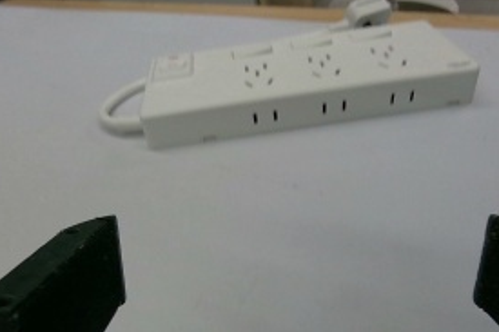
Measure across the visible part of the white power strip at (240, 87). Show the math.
True span ≈ 25.3 cm
Edge pixels: (101, 108), (465, 55)
Span in the image = √((465 − 101)² + (108 − 55)²) = 368 px
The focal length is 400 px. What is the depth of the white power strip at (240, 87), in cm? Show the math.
Depth = focal length × true span ÷ span in the image = 400 × 25.3 ÷ 368 = 27.5 cm
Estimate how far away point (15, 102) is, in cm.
32.3
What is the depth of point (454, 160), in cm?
21.8
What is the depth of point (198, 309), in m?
0.164
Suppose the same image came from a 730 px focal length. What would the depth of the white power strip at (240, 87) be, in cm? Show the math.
Depth = focal length × true span ÷ span in the image = 730 × 25.3 ÷ 368 = 50.2 cm
